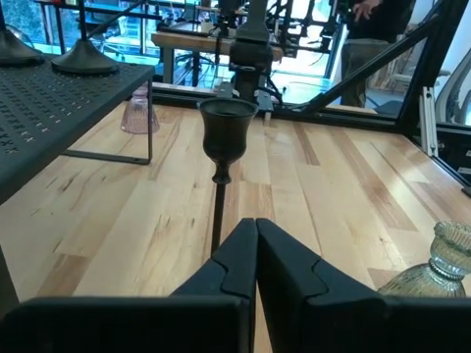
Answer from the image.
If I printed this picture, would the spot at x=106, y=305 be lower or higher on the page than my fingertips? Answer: lower
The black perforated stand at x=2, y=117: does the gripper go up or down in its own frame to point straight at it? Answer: up
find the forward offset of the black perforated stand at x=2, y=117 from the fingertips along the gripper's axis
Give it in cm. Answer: 12
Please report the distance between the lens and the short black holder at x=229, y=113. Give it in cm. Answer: 18
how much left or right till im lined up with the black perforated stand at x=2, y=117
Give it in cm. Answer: 17 left
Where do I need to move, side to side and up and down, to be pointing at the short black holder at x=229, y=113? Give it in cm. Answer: 1 left, then 3 up
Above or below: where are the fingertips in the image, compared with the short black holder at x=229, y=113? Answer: below
